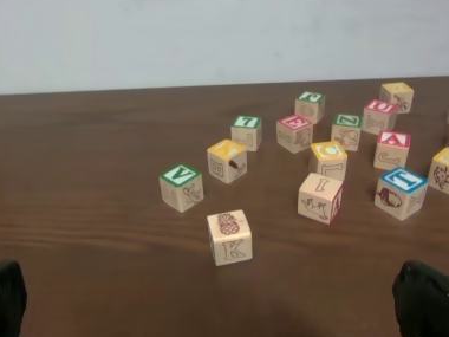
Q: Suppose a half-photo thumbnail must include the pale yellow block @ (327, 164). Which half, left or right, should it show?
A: right
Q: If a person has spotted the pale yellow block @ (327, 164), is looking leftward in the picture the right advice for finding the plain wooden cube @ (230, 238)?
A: yes
